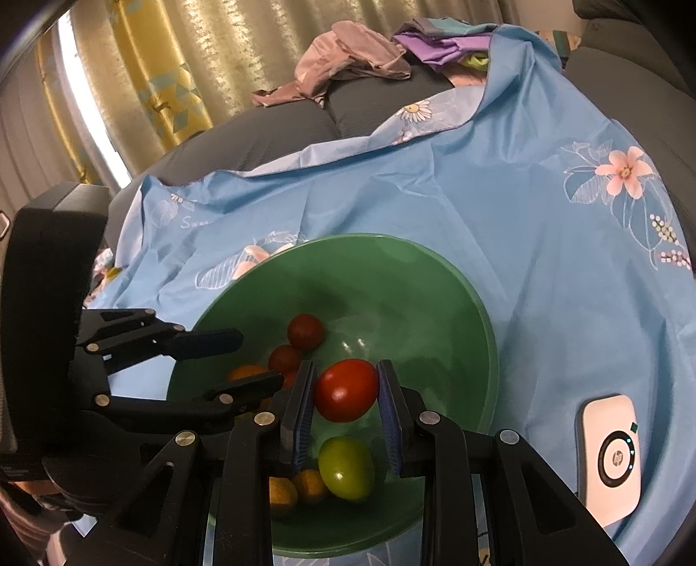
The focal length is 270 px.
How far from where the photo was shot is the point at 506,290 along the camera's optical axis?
0.704 feet

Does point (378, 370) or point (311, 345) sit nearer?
point (378, 370)

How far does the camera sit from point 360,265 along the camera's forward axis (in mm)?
201

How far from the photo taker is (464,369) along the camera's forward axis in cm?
13.7

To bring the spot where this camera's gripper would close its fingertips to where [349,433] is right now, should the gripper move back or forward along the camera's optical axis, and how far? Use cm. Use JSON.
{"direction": "forward", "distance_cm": 4.1}

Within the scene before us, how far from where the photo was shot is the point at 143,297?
1.165ft

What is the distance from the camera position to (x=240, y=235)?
427 mm

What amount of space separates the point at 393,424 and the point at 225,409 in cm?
7.6

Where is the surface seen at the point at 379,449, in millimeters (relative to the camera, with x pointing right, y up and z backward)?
(21, -100, -156)

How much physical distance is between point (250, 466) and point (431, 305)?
14.6 cm

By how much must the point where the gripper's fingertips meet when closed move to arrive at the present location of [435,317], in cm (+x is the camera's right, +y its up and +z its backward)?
(5.8, 2.4, -4.2)

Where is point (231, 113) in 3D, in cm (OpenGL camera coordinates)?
(-42.9, 68.6, -75.2)

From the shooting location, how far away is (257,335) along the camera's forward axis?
22.4cm

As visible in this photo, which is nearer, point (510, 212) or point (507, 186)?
point (510, 212)

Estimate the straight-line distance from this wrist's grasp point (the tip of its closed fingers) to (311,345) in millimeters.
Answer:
97

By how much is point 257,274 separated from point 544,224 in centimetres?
33.2

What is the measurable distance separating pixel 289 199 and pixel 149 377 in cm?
37.9

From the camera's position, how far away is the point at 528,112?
0.326m

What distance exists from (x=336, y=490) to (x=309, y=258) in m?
0.166

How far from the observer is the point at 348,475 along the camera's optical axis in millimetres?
127

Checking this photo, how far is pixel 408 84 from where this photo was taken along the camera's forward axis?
415 mm

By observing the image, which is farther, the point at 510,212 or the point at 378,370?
the point at 510,212

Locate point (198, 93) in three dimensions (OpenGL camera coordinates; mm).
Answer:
(-574, 792, -685)

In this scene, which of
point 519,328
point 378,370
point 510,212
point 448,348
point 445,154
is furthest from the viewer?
point 445,154

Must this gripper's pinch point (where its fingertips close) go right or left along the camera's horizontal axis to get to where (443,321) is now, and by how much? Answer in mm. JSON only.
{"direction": "right", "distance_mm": 60}

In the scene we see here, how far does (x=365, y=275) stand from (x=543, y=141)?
1.499 feet

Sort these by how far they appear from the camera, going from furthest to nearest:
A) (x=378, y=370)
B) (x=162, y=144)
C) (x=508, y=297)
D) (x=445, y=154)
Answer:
(x=162, y=144), (x=445, y=154), (x=508, y=297), (x=378, y=370)
